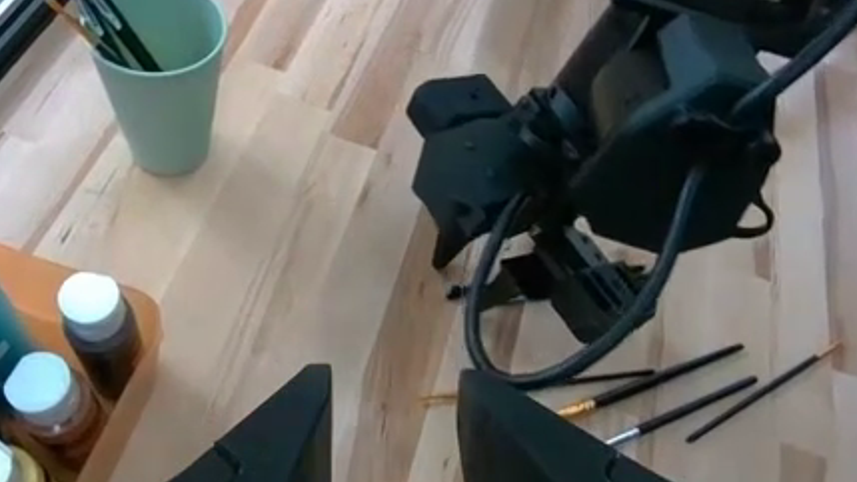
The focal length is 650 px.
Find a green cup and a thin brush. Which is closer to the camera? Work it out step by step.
Green cup: at (164, 101), depth ≈ 37.7 cm
Thin brush: at (800, 369), depth ≈ 44.5 cm
Compare the depths: 37.7 < 44.5
Closer: green cup
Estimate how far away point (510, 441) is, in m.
0.08
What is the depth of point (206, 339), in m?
0.40
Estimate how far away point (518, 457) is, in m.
0.08
